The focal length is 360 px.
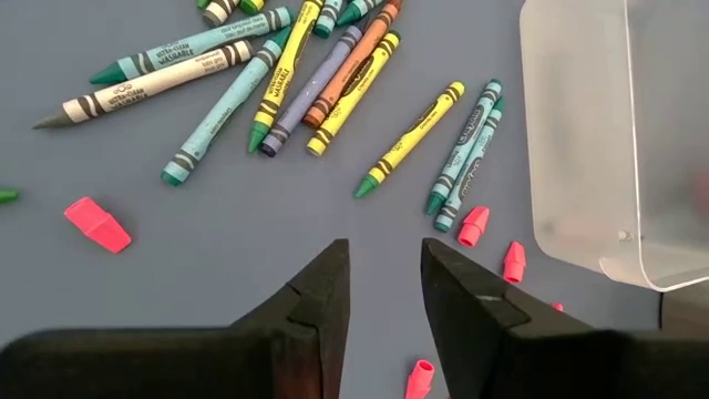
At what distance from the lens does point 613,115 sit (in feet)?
0.570

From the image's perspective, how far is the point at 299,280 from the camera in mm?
77

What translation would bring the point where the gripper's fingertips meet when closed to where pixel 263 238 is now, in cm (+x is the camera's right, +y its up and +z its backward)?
(-5.4, -0.1, -6.4)

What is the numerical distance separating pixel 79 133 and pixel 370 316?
15.7cm

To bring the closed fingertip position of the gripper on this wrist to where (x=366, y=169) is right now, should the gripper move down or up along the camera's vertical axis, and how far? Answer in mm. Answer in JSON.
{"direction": "up", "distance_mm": 33}

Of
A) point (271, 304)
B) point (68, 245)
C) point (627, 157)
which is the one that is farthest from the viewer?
point (627, 157)

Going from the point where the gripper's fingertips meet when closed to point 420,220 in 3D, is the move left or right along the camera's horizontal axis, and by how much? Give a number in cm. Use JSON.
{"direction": "right", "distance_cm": 2.6}

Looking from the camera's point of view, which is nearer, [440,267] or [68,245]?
[440,267]

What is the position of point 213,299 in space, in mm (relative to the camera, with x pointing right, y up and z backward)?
(-64, -47, -164)

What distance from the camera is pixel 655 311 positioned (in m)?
0.271

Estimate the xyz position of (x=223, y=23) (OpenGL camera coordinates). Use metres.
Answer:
(-0.061, 0.080, -0.167)

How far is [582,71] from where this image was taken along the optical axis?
0.618 ft

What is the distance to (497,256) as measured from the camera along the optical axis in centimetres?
22.1

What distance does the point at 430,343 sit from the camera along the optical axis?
0.667ft

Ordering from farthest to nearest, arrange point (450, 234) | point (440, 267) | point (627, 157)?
point (450, 234), point (627, 157), point (440, 267)

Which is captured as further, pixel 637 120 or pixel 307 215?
pixel 637 120

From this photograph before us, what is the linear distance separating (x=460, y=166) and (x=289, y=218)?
100mm

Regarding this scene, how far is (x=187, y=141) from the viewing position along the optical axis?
0.157 m

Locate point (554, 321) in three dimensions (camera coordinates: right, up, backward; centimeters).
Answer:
(3.4, -2.1, -6.1)

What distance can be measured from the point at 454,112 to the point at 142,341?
8.02 inches

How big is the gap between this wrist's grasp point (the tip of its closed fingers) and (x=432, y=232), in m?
0.102

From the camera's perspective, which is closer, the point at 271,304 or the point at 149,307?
the point at 271,304

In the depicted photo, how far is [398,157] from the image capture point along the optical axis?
0.626ft

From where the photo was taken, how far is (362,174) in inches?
7.52

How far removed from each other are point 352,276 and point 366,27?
132 millimetres

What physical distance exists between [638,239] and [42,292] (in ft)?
0.844

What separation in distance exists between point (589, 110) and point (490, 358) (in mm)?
171
